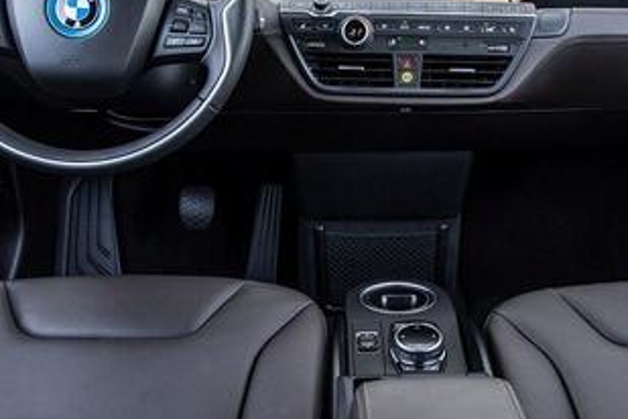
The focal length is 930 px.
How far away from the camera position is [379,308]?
5.65 feet

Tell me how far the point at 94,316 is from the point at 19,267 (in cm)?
85

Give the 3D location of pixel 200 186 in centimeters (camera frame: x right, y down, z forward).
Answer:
(-26, -6, 220)

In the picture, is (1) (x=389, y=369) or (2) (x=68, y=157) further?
(1) (x=389, y=369)

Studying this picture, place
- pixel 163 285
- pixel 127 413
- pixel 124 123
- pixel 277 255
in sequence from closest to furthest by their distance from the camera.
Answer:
1. pixel 127 413
2. pixel 163 285
3. pixel 124 123
4. pixel 277 255

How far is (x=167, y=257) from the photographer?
224 centimetres

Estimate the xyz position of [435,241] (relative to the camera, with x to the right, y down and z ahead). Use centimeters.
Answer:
(26, 7, 202)

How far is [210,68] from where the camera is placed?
135 cm

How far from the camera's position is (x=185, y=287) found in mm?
1435

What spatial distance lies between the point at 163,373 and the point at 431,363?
514mm

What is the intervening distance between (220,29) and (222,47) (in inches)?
1.2

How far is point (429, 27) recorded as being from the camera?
5.32 ft

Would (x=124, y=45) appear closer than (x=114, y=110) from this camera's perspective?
Yes

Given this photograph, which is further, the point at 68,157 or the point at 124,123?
the point at 124,123

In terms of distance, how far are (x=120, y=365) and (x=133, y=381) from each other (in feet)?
0.14

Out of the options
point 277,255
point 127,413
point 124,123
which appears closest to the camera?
point 127,413

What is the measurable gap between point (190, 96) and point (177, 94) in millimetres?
21

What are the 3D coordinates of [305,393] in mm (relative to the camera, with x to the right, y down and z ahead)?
(-9, 237, 1227)

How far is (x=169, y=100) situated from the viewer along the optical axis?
1541 millimetres

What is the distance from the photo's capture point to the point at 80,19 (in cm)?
134

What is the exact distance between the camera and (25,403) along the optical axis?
1.23 meters

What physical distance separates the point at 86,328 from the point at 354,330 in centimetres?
50

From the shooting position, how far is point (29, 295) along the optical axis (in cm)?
142
